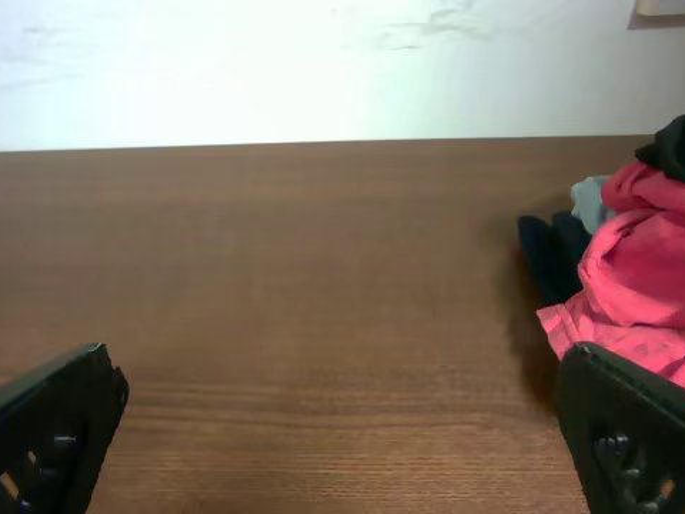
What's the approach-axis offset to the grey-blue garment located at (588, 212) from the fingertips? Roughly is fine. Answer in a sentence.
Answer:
Ignoring sideways offset, the grey-blue garment located at (588, 212) is ahead of the fingertips along the gripper's axis by 0.26 metres.
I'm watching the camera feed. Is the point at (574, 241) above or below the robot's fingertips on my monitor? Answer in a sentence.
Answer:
In the picture, the point at (574, 241) is above the robot's fingertips.
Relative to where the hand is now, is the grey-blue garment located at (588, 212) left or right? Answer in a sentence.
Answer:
With the gripper as reference, the grey-blue garment located at (588, 212) sits to the right.
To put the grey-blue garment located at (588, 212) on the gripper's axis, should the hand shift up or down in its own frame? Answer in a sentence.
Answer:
In gripper coordinates, pointing straight at the grey-blue garment located at (588, 212) requires the gripper to move down.
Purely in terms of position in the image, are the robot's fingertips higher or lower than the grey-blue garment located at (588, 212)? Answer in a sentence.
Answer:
The robot's fingertips are lower in the image.
